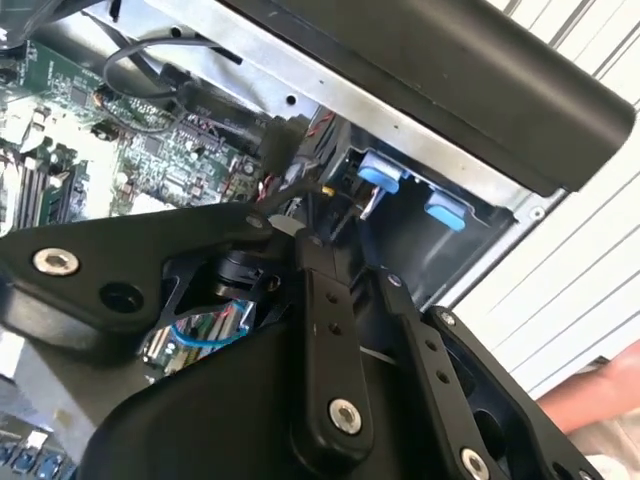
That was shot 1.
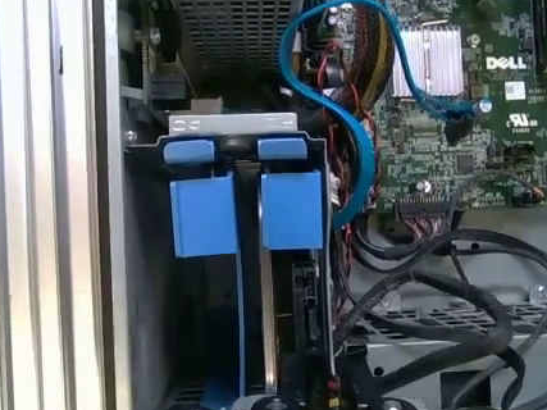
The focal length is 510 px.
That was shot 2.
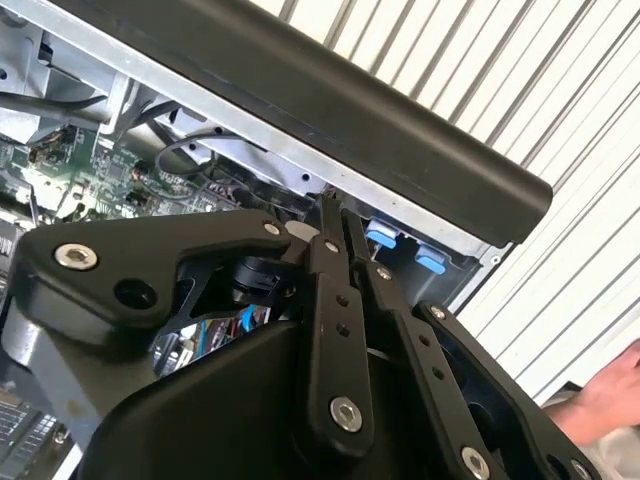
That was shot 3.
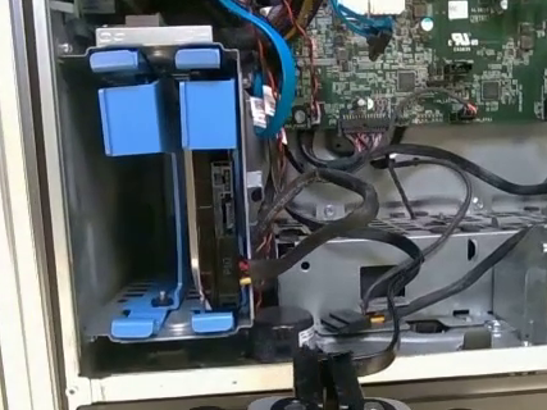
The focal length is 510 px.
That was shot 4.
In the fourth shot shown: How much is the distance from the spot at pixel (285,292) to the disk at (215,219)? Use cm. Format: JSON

{"value_cm": 7.6}

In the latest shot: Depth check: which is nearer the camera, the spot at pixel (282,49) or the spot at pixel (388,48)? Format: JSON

{"value": "spot at pixel (282,49)"}

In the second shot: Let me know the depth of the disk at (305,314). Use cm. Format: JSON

{"value_cm": 17.7}

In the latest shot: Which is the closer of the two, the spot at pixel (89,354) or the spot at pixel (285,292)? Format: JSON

{"value": "spot at pixel (89,354)"}

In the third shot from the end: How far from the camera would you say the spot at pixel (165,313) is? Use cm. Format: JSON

{"value_cm": 24.0}

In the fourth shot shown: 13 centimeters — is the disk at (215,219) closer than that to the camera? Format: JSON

{"value": false}

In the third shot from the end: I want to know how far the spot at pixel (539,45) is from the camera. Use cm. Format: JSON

{"value_cm": 31.9}

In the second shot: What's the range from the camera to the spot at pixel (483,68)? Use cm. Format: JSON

{"value_cm": 32.0}

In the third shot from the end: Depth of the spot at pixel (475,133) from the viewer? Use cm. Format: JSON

{"value_cm": 31.8}

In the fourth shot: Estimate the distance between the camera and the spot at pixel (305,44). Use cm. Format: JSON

{"value_cm": 33.0}

